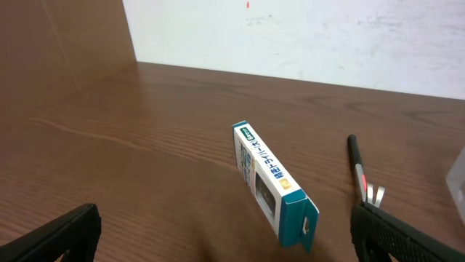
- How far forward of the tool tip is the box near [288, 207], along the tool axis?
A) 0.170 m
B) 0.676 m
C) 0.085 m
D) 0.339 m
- C) 0.085 m
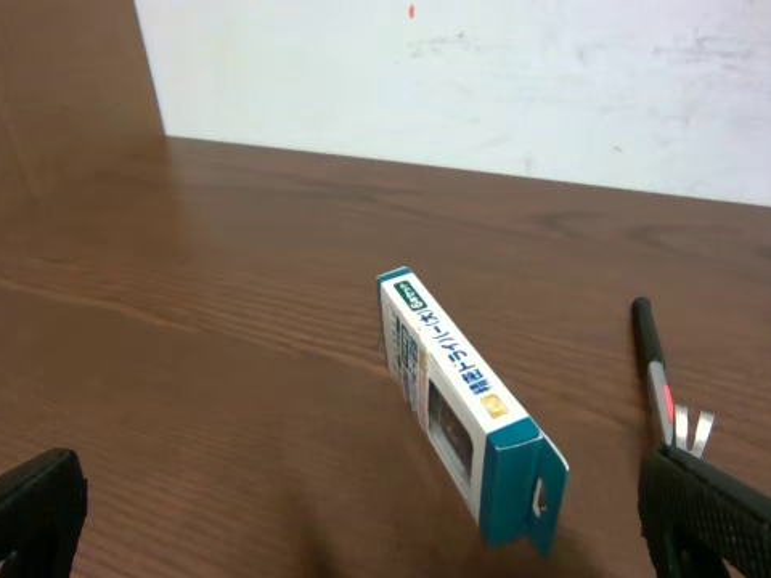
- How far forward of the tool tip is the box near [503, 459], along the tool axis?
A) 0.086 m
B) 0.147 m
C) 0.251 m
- A) 0.086 m
